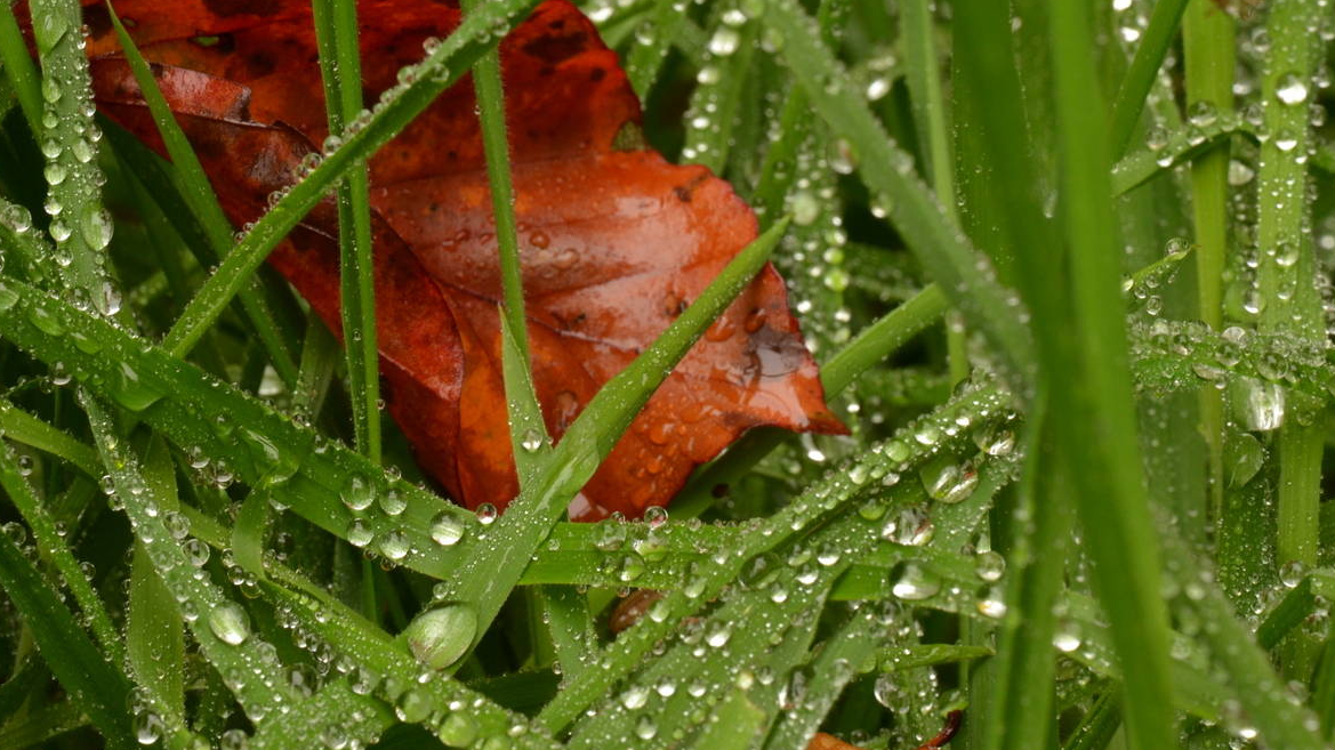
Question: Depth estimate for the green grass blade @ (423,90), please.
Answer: The depth of the green grass blade @ (423,90) is 13.3 cm.

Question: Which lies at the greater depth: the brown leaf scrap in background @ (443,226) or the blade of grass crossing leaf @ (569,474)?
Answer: Looking at the brown leaf scrap in background @ (443,226) and the blade of grass crossing leaf @ (569,474), the one further back is the brown leaf scrap in background.

